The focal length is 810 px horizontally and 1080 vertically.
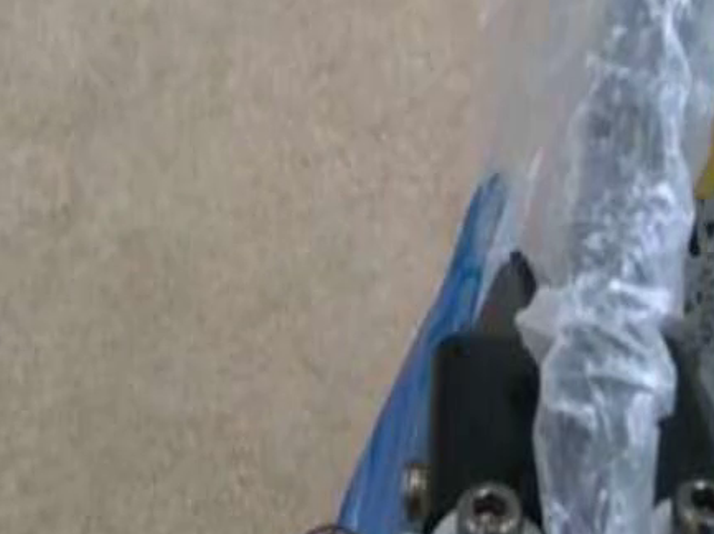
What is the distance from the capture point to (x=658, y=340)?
0.309 feet

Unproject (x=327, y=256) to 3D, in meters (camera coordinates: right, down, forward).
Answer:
(-0.016, -0.004, 0.482)

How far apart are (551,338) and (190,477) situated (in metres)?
0.365

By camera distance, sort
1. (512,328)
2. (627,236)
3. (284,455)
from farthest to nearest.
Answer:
1. (284,455)
2. (512,328)
3. (627,236)

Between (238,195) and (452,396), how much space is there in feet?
1.293

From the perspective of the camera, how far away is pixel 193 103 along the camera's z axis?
1.702 ft

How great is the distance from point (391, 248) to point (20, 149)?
0.224 m

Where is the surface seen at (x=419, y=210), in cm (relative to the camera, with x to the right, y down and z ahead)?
(3.9, -2.6, 49.3)

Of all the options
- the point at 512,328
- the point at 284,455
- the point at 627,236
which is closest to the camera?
the point at 627,236

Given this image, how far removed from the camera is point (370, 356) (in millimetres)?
459

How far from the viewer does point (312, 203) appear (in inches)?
19.49

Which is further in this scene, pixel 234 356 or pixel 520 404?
pixel 234 356

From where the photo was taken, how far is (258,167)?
50.4 centimetres

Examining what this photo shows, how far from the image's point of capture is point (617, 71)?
0.327ft

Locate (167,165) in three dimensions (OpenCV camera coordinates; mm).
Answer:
(-112, -45, 503)

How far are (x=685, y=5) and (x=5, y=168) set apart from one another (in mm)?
473

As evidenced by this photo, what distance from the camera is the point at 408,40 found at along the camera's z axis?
1.765 ft

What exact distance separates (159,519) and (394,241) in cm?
17.7

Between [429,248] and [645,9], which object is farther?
[429,248]

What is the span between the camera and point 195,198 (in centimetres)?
49.5

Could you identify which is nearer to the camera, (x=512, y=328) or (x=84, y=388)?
(x=512, y=328)

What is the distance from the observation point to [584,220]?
0.324 feet
